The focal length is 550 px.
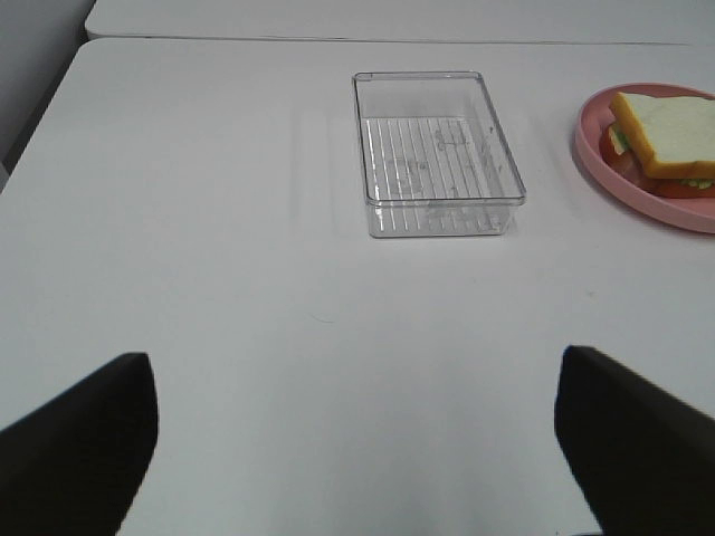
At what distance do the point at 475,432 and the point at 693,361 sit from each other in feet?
0.59

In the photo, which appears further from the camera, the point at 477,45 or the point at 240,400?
the point at 477,45

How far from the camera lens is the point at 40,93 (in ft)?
2.07

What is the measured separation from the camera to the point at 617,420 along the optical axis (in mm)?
98

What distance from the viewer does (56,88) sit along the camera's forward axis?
0.65 meters

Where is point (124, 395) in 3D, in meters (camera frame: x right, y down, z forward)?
(-0.043, 0.029, 0.104)

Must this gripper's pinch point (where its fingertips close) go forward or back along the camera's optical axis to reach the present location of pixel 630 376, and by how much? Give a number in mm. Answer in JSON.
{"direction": "back", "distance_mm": 19}

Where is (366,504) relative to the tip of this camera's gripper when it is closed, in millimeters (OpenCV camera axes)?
(7, 126, 216)

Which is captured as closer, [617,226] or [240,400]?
[240,400]

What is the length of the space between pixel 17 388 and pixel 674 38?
830 millimetres

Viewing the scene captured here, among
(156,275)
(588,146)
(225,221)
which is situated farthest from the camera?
(588,146)

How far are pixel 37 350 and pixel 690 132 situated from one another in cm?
57.6

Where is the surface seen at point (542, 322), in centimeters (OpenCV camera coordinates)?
(14.6, 6.1, 43.1)

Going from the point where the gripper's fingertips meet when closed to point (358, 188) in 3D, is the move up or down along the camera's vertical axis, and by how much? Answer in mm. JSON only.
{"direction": "up", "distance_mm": 85}

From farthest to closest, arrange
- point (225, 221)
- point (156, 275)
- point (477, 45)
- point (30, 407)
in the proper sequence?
1. point (477, 45)
2. point (225, 221)
3. point (156, 275)
4. point (30, 407)

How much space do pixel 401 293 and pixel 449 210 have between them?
82mm

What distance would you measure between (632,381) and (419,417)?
0.29 meters

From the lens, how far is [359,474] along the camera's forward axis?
1.141 feet

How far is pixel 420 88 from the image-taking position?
579 mm

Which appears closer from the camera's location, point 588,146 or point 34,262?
point 34,262

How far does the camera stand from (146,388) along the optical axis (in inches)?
4.52

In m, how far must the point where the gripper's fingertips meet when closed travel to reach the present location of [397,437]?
0.26

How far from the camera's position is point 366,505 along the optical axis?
33.6cm

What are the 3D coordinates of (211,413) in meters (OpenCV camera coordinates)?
(-0.096, 0.114, 0.370)

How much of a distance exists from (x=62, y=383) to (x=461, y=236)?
33.0 centimetres

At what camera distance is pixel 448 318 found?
0.43m

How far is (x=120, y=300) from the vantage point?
42.7cm
